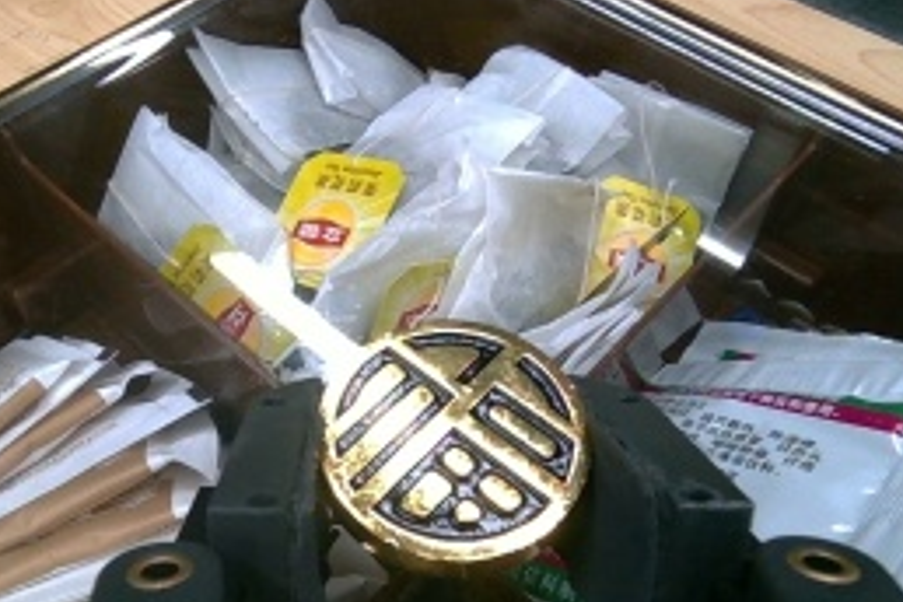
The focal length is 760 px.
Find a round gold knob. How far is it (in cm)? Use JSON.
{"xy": [449, 442], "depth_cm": 8.7}
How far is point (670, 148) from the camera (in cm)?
17.5
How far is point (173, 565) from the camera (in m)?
0.07
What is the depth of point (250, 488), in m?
0.07
